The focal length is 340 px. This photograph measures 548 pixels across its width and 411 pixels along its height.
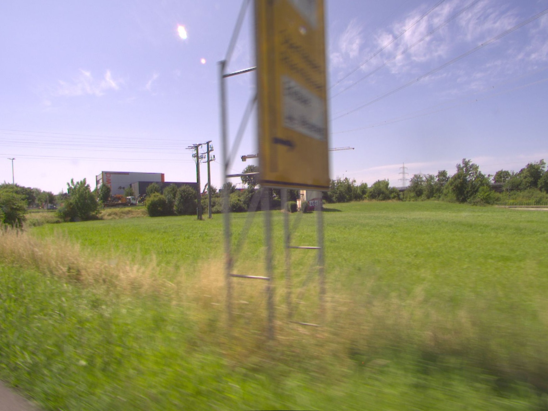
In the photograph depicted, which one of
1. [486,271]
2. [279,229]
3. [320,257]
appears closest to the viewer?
[486,271]

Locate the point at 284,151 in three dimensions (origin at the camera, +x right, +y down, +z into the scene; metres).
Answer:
(0.12, -0.55, 3.58)

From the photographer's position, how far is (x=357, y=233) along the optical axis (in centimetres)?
2886

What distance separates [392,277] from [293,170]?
947cm

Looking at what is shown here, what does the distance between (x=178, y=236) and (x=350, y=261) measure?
19.6m

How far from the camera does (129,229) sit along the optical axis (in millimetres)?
38362

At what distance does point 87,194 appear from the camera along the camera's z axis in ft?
262

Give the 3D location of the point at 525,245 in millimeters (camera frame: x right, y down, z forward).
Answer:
(14076, 2116, 18470)

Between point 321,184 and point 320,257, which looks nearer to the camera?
point 321,184

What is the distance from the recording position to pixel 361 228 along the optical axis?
107 ft

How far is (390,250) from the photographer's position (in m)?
18.5

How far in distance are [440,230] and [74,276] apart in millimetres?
27757

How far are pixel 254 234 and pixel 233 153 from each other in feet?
85.6

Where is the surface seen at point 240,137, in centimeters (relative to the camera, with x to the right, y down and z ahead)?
(-34, -66, 343)

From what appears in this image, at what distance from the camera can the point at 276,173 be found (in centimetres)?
338

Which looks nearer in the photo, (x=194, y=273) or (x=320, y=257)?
(x=194, y=273)

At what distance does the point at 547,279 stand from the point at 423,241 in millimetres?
11686

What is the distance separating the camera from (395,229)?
94.0ft

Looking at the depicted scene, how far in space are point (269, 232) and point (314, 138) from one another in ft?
93.5

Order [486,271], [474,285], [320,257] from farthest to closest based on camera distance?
1. [320,257]
2. [486,271]
3. [474,285]

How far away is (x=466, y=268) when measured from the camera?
41.6ft

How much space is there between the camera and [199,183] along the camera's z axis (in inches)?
2530

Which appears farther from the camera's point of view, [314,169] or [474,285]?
[474,285]
